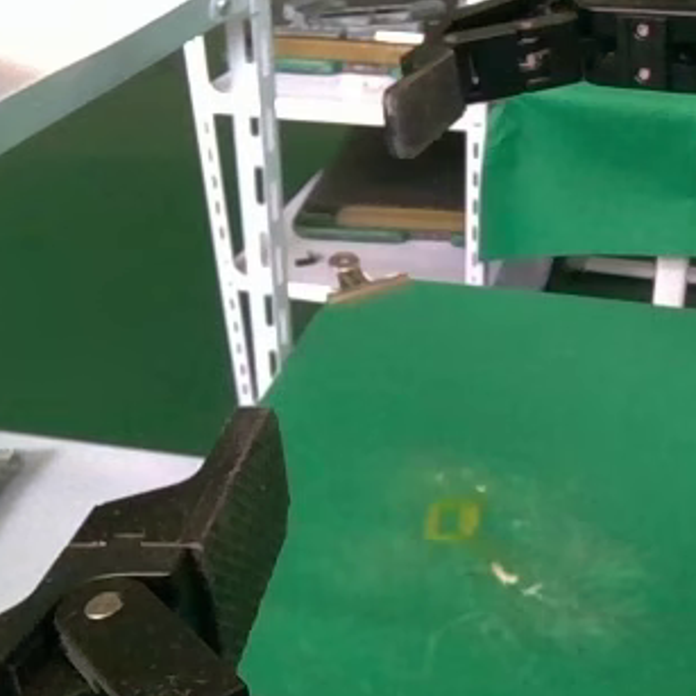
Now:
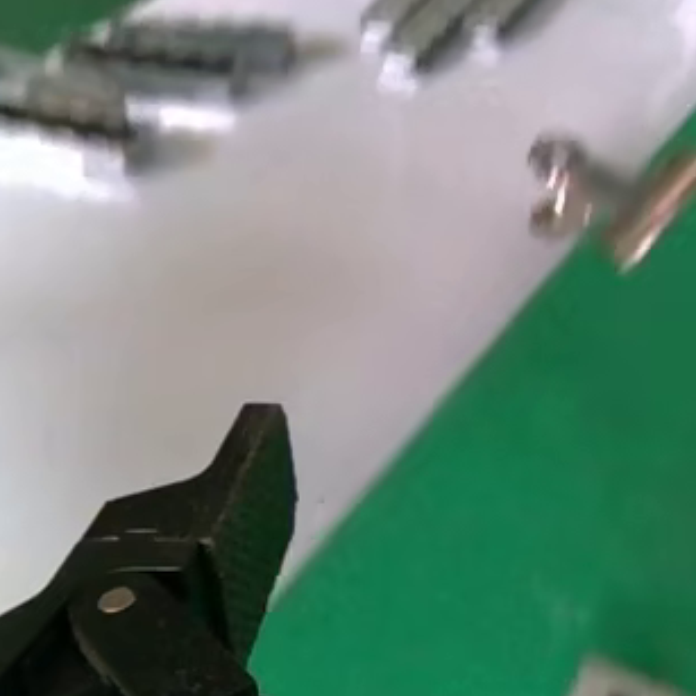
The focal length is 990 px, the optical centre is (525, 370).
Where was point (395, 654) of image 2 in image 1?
out of view
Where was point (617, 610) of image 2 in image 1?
out of view
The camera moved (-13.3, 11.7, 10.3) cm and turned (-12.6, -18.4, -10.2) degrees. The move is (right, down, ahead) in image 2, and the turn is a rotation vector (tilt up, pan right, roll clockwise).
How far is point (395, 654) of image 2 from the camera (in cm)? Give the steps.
In image 1: out of view, so can't triangulate
Depth ≈ 27.4 cm
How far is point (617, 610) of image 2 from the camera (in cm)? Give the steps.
In image 1: out of view, so can't triangulate
Depth ≈ 27.7 cm
